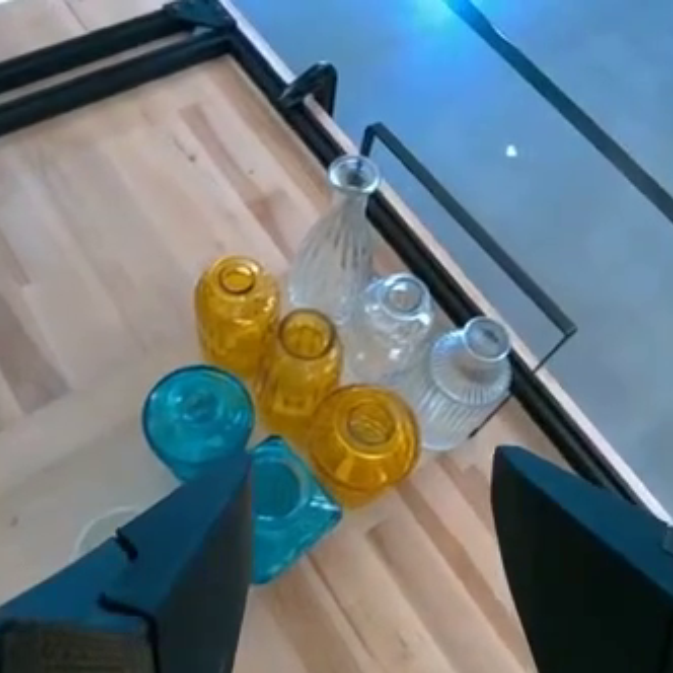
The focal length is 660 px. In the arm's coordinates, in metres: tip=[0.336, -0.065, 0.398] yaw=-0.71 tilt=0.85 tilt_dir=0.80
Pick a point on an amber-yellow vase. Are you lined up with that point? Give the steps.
Amber-yellow vase: pixel (365, 442)
Where the gripper would land, going straight down: (288, 657)
Offset right in the image ≈ 0.040 m
Offset up in the image ≈ 0.110 m
Image right, in the arm's axes = (cos(yaw), sin(yaw)) = (cos(-0.71), sin(-0.71)) = (0.758, -0.652)
Image up, in the arm's axes = (-sin(yaw), cos(yaw)) = (0.652, 0.758)
Move = offset right × image right + offset up × image up = 0.040 × (0.758, -0.652) + 0.110 × (0.652, 0.758) = (0.102, 0.057) m
Goal = tip + move = (0.336, -0.065) + (0.102, 0.057) = (0.438, -0.008) m
Distance to move = √(0.102² + 0.057²) = 0.117 m
Lined up (within 0.02 m)? 0.117 ≥ 0.02, so no
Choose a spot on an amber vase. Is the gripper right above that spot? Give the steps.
Amber vase: pixel (296, 382)
Where the gripper would land, going straight down: (288, 657)
Offset right in the image ≈ -0.002 m
Offset up in the image ≈ 0.153 m
Image right, in the arm's axes = (cos(yaw), sin(yaw)) = (cos(-0.71), sin(-0.71)) = (0.758, -0.652)
Image up, in the arm's axes = (-sin(yaw), cos(yaw)) = (0.652, 0.758)
Move = offset right × image right + offset up × image up = -0.002 × (0.758, -0.652) + 0.153 × (0.652, 0.758) = (0.098, 0.117) m
Goal = tip + move = (0.336, -0.065) + (0.098, 0.117) = (0.434, 0.052) m
Distance to move = √(0.098² + 0.117²) = 0.153 m
Lined up (within 0.02 m)? 0.153 ≥ 0.02, so no
